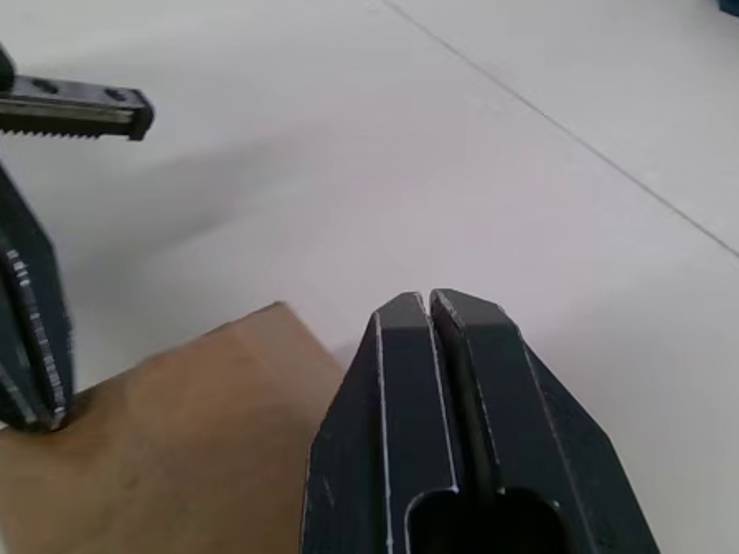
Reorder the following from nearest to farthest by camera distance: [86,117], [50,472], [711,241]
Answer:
[50,472]
[86,117]
[711,241]

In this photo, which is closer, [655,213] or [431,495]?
[431,495]

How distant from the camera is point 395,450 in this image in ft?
0.202

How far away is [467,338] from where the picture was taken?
75 mm

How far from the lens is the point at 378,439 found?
64 mm

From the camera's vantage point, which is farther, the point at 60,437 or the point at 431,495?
the point at 60,437

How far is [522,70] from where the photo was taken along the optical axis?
33.3 centimetres

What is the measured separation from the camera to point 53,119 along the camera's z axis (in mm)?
160

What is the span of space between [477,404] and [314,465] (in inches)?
0.70

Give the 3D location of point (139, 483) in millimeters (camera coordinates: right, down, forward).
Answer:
(-39, 35, 107)

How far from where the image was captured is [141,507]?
10.4cm

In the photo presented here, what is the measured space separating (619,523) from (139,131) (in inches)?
6.57

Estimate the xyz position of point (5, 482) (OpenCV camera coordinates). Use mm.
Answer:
(-63, 36, 109)

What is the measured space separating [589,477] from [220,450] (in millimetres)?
69

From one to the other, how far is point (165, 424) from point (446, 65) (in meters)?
0.268

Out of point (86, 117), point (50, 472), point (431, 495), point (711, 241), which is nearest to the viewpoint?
point (431, 495)

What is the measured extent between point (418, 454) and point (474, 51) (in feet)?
1.041

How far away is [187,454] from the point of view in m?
0.111

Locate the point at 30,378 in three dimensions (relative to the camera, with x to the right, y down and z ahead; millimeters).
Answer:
(-58, 17, 108)

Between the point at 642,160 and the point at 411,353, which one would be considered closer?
the point at 411,353

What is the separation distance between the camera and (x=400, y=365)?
72mm

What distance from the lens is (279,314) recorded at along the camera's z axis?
0.136 m

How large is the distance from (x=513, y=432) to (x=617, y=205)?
219 mm
